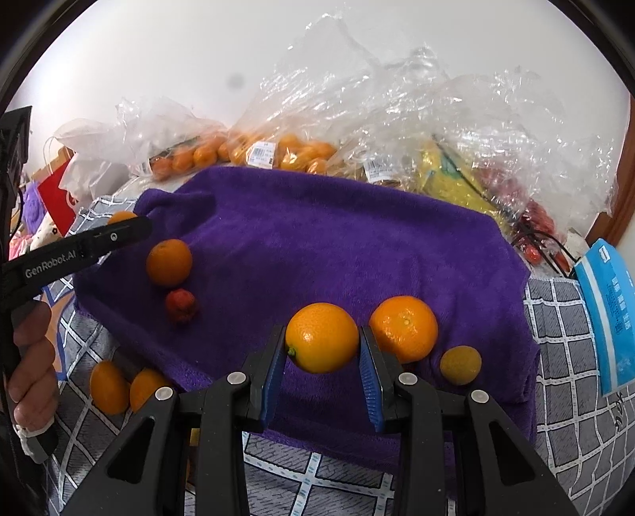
the spot at (381, 277)–the small yellowish fruit at (460, 364) distance - 0.091 meters
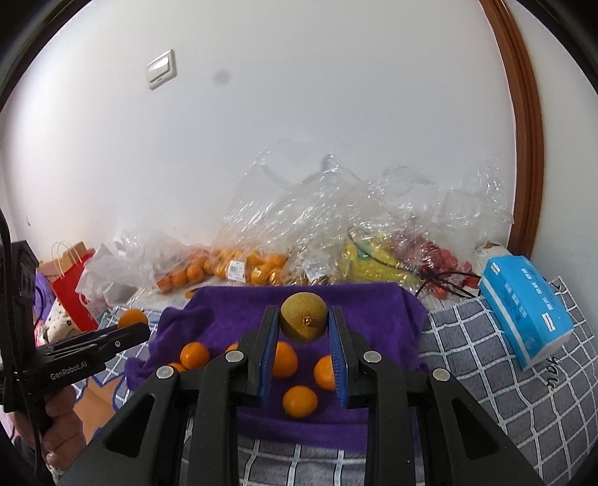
the spot at (477, 195)–the spot at (380, 337) distance - 0.303 meters
